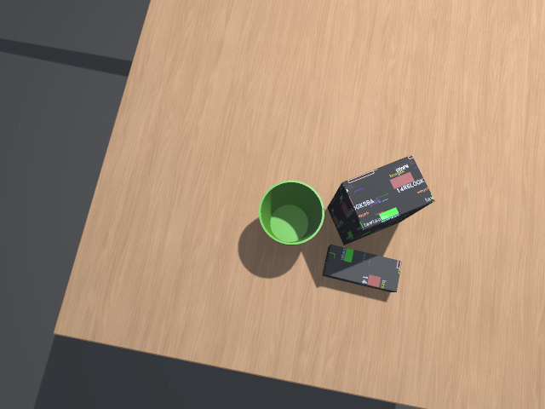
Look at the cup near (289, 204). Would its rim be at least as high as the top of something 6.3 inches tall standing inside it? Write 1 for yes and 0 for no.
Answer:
0
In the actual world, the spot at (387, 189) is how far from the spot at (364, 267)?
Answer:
5.9 inches.
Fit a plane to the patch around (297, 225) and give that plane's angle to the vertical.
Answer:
90 degrees.
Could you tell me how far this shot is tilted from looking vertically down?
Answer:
13 degrees.
